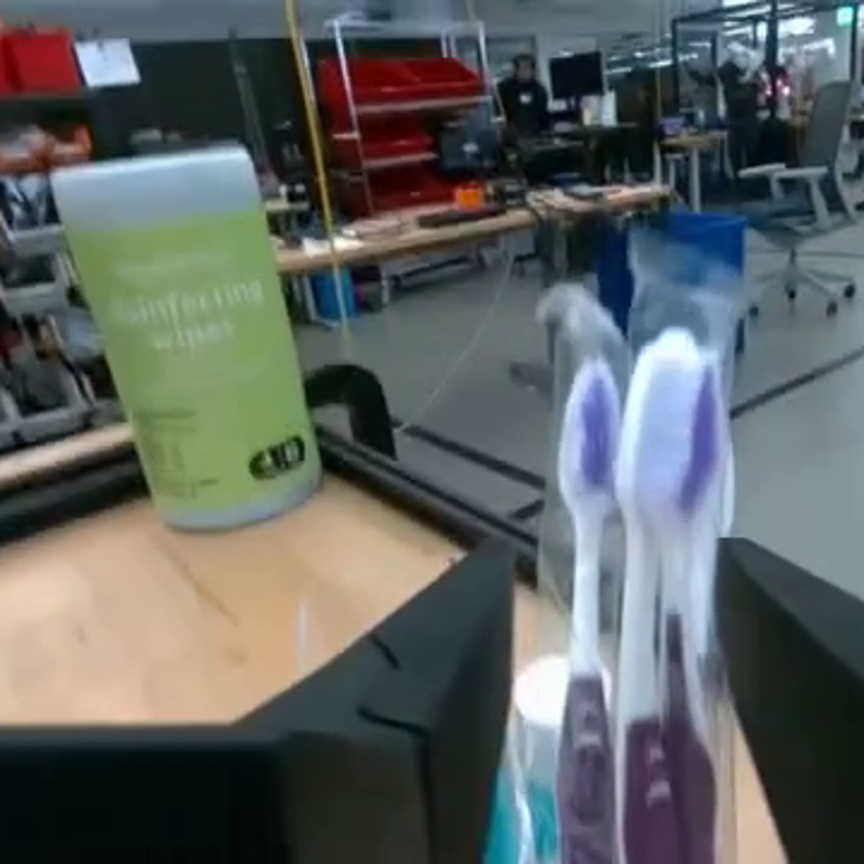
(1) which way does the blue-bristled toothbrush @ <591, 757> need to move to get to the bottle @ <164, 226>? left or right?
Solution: Left
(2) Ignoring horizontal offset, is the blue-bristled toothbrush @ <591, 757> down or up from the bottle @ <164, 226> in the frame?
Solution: Down
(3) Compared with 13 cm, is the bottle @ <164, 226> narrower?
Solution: Yes
